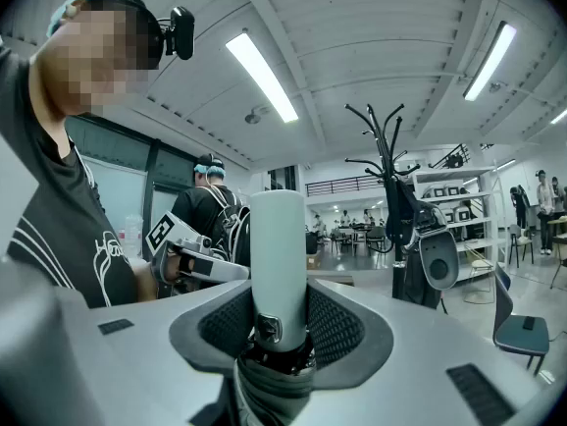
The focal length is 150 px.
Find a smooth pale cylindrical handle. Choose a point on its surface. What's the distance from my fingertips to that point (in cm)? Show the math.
Where the fingertips would meet: at (270, 277), depth ≈ 10.7 cm
Smooth pale cylindrical handle: at (288, 295), depth ≈ 8.3 cm
Ahead = object depth − fingertip depth = 8.3 − 10.7 = -2.4 cm
Right of the fingertips ≈ 1.2 cm
Down from the fingertips ≈ 0.1 cm
Straight-line distance = √(ahead² + right² + down²) = √((-2.4)² + 1.2² + 0.1²) = 2.7 cm
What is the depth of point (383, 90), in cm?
146.1
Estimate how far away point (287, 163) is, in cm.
333.3
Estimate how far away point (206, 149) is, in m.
2.455
